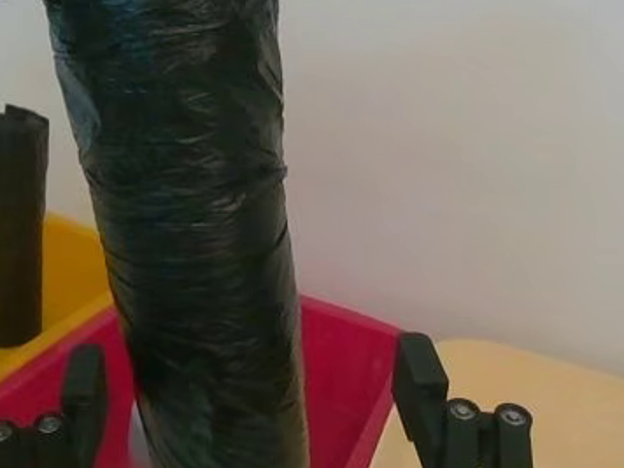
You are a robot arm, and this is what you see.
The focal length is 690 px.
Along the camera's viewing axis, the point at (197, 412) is 153 mm out.
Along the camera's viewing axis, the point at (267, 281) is 148 mm out.
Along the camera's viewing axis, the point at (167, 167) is 131 mm out.
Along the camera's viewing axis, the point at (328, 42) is 483 mm out.
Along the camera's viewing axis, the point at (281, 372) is 158 mm out.
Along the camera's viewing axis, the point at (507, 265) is 498 mm out.
